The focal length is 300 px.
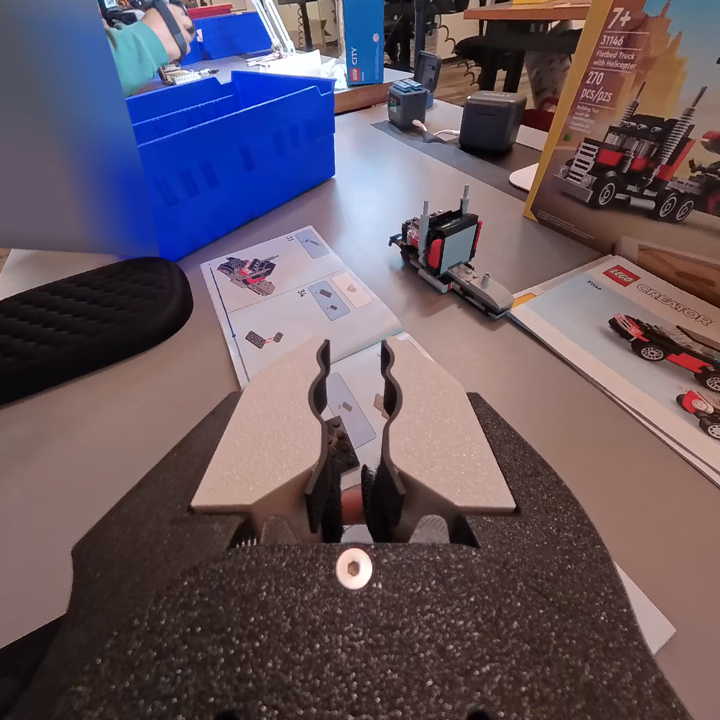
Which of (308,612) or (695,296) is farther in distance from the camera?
(695,296)

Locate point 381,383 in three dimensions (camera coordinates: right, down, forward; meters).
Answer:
(0.015, 0.016, 0.205)

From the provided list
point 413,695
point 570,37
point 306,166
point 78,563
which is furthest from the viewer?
point 570,37

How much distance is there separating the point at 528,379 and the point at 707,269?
0.162m

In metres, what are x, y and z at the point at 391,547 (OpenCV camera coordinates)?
(0.006, 0.033, 0.053)

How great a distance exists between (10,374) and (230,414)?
0.817 ft

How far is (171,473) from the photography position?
0.227 feet

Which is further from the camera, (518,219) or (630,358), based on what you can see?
(518,219)

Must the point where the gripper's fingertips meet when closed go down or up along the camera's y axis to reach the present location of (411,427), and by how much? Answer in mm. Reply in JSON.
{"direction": "down", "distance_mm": 27}

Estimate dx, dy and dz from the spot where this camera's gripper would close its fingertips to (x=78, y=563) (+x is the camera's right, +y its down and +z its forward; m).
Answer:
(-0.138, 0.110, 0.006)

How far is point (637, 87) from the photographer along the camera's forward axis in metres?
0.208

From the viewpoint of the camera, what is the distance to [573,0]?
1.278 meters

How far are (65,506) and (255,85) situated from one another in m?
0.540

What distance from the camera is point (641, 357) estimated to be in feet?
0.656

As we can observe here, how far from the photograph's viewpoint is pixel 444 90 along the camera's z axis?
3510mm

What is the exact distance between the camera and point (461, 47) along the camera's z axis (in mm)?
2267

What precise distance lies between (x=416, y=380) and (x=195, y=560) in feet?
0.239

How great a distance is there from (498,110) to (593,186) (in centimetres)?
23.6

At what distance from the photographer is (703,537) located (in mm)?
139

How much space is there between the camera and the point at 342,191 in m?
0.401

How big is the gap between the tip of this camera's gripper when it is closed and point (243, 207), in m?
0.295

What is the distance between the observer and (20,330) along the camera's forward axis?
9.49 inches

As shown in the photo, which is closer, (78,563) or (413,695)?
(413,695)

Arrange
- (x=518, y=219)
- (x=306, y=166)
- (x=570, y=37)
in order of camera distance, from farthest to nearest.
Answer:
(x=570, y=37)
(x=306, y=166)
(x=518, y=219)

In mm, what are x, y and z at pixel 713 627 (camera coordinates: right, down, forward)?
(141, 107, 120)

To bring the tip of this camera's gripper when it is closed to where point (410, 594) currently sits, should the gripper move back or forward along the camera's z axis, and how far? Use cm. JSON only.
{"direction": "back", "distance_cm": 9.7}

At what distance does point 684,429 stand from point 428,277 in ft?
0.620
